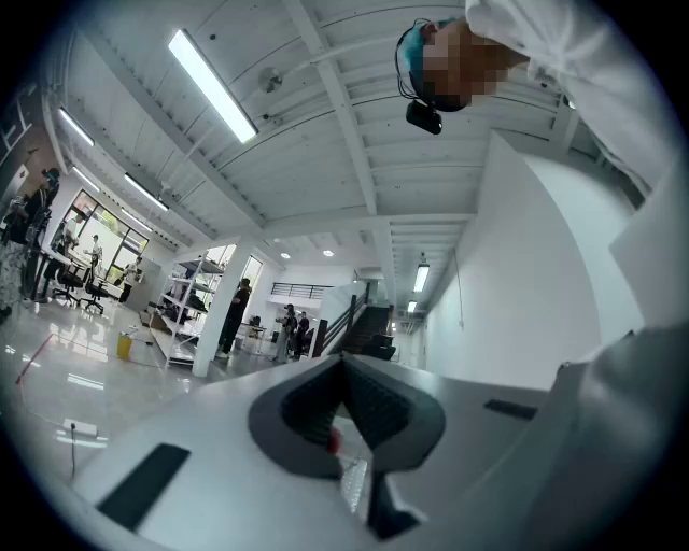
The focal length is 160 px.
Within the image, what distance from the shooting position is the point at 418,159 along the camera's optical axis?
1.344 meters

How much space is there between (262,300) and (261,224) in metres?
4.509

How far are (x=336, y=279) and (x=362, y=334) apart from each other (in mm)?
2212

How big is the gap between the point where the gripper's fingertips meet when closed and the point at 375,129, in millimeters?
1769

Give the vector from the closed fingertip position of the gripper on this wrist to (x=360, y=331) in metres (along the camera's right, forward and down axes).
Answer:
(0.499, 5.149, 1.820)

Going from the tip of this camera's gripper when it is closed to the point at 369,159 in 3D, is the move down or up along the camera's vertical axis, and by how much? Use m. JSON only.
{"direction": "up", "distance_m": 1.261}

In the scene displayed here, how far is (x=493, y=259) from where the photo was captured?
124.5 centimetres

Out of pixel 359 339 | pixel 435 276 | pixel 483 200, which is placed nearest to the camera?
pixel 483 200

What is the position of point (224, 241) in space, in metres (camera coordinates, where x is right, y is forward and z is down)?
(-2.656, 3.073, -0.764)

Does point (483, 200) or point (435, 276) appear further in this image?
point (435, 276)

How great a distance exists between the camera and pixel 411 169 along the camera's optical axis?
1.461 metres

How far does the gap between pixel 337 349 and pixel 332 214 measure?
12.412 feet

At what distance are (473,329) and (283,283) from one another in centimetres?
647.9

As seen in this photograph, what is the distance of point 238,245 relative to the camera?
2.589 m

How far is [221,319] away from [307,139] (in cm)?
279.3

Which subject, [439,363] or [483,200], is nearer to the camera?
[483,200]

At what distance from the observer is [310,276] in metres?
6.449

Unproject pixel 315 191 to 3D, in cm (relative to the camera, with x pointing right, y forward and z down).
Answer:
(-37.7, 195.9, -111.1)

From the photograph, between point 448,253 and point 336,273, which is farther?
point 336,273

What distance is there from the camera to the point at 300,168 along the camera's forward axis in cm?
166.7

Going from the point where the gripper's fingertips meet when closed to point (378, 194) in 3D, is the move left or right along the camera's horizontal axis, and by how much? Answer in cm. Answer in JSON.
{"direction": "right", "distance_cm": 40.1}

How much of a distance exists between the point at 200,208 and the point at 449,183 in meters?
4.095

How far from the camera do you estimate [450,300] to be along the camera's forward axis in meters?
2.632

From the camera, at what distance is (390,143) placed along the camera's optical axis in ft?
4.156

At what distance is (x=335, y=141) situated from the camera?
133.4cm

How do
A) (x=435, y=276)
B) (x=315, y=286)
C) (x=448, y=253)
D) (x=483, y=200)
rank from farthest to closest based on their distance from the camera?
(x=315, y=286) > (x=435, y=276) > (x=448, y=253) > (x=483, y=200)

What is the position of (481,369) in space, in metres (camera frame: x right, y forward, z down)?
(1.413, 1.247, 0.969)
